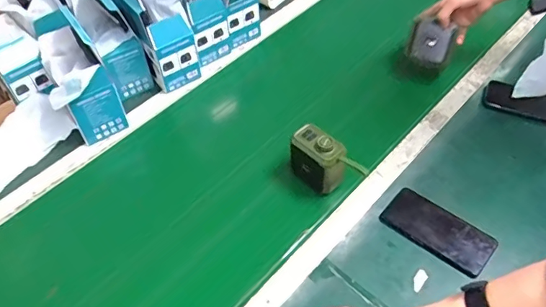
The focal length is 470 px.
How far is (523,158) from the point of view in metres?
0.81

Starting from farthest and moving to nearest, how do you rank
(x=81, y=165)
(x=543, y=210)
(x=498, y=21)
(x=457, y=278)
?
(x=498, y=21) > (x=81, y=165) > (x=543, y=210) > (x=457, y=278)

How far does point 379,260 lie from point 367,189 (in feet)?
0.41

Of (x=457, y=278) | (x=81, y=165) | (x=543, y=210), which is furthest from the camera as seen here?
(x=81, y=165)

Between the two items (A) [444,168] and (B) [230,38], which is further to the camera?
(B) [230,38]

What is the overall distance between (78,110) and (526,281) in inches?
27.83

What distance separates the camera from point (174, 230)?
3.045 feet

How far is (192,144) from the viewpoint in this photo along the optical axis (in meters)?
1.08

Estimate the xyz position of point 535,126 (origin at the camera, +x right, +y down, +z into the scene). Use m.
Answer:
(0.470, -0.048, 0.846)

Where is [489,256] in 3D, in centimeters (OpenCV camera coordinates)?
(31.5, 15.0, 68.8)

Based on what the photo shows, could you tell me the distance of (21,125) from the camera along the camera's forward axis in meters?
0.86

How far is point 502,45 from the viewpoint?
3.258 feet

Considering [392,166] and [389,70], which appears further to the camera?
[389,70]

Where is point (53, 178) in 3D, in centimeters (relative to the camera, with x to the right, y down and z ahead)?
(-38.8, 4.4, 83.6)

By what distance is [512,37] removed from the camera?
1.00 m

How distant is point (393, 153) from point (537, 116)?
0.28m

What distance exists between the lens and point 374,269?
0.69 meters

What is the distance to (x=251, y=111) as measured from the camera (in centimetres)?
115.6

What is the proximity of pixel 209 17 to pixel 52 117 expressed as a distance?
1.161 ft

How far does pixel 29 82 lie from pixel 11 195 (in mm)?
220

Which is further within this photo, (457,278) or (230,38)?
(230,38)

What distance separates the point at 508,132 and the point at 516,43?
270mm

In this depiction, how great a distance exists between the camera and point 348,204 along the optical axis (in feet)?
2.49
